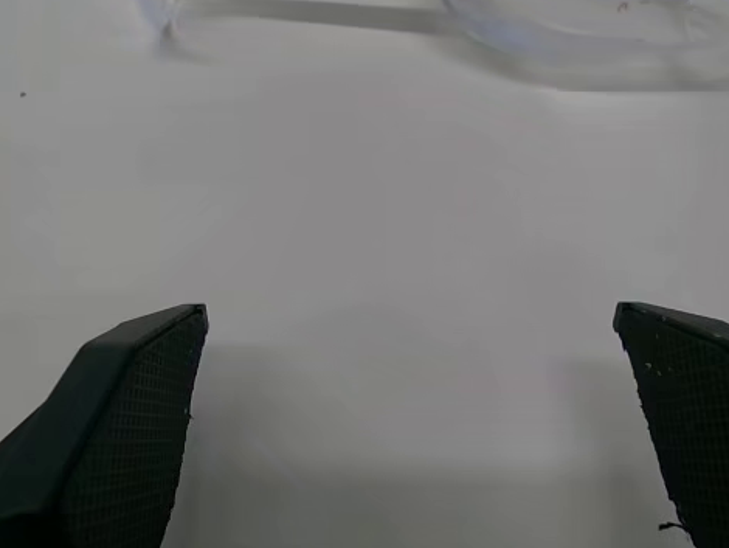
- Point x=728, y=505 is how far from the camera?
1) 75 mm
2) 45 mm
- 1)
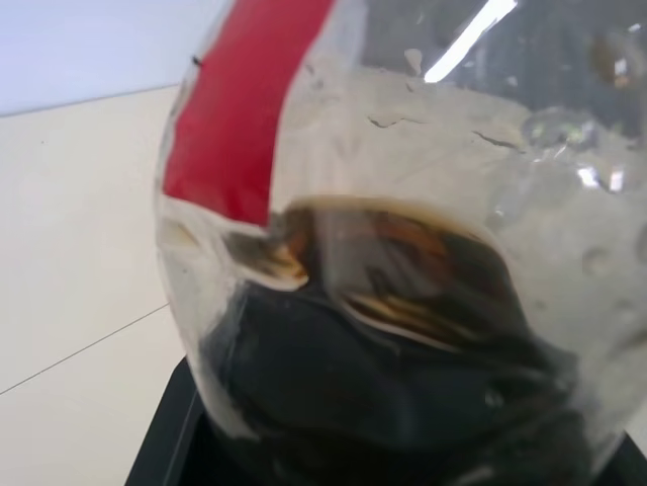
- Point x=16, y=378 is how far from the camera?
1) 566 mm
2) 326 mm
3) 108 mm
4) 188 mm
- 4)
